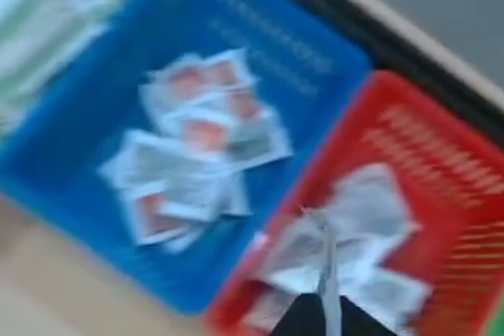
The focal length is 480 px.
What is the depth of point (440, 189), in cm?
27.8
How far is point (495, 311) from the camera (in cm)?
22.6
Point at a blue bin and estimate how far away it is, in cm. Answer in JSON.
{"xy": [205, 10], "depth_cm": 26.4}
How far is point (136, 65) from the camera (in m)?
0.250
